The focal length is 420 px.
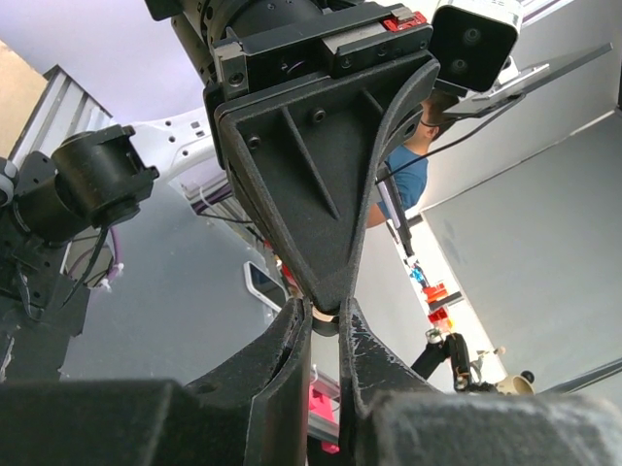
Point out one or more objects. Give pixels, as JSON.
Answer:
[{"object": "small coppery ring", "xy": [322, 317]}]

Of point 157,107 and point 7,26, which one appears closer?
point 7,26

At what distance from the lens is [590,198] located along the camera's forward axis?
2.821m

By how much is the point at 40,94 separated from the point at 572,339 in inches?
112.38

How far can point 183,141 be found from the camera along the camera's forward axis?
1.475ft

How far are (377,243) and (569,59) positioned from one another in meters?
2.630

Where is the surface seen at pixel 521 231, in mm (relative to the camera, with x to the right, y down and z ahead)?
(1557, -11, 2956)

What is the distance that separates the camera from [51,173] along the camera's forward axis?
52.4 cm

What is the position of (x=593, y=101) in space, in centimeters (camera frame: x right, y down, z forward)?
(209.9, -98.1, 291.5)

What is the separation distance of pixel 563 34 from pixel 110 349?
2.948 m

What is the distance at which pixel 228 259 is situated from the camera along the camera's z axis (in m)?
0.848

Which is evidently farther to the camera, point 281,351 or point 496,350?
point 496,350

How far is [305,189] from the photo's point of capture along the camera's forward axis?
0.523 feet

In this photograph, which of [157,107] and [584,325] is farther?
[584,325]

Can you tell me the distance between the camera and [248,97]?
16.1 centimetres

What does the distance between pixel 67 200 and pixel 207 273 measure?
13.16 inches

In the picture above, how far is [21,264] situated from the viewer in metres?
0.429

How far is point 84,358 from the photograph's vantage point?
44.6cm
